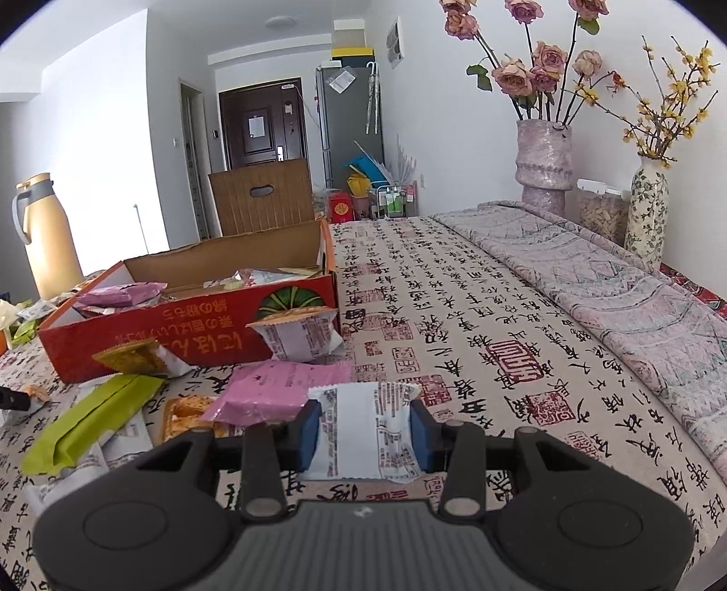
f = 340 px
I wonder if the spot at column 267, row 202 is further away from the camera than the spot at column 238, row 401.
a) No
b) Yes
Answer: b
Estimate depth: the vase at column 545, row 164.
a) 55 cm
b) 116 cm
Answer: a
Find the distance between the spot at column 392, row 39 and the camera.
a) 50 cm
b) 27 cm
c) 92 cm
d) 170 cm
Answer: d
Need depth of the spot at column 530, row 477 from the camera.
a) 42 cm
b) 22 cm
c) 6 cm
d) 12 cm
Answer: c
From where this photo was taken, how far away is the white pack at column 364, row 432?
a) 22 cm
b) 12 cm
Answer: b
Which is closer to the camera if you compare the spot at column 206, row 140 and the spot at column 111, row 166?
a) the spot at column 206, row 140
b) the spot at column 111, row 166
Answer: b
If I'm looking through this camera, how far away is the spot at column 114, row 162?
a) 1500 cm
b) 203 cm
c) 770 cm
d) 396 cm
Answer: b
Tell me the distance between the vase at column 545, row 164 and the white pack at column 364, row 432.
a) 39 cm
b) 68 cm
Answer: b
